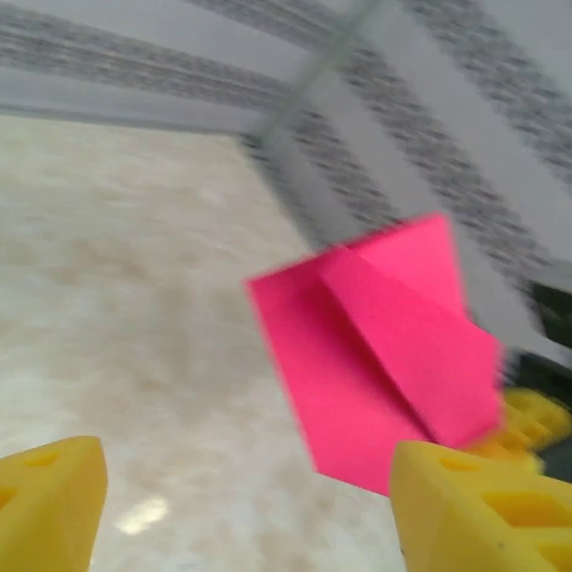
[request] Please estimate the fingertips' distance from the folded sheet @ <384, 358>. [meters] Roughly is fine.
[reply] roughly 0.12 meters
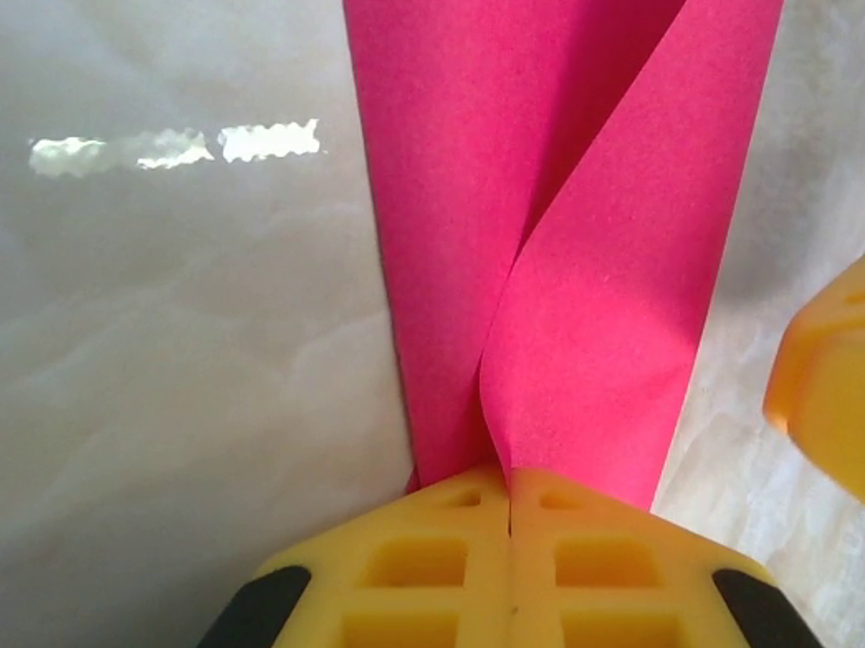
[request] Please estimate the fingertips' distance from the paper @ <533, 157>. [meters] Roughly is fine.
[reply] roughly 0.05 meters
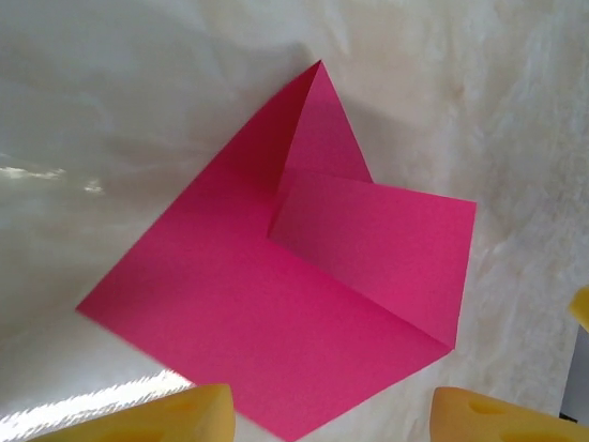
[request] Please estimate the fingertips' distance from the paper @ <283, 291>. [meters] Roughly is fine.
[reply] roughly 0.06 meters
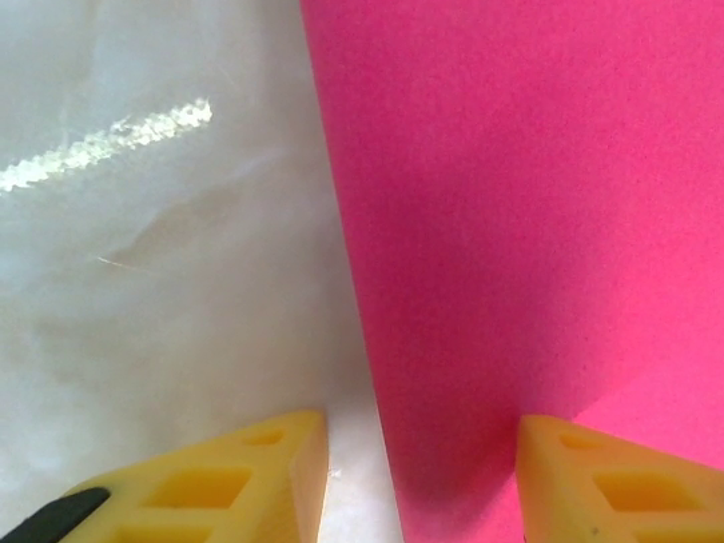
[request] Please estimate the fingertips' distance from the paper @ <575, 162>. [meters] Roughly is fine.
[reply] roughly 0.05 meters
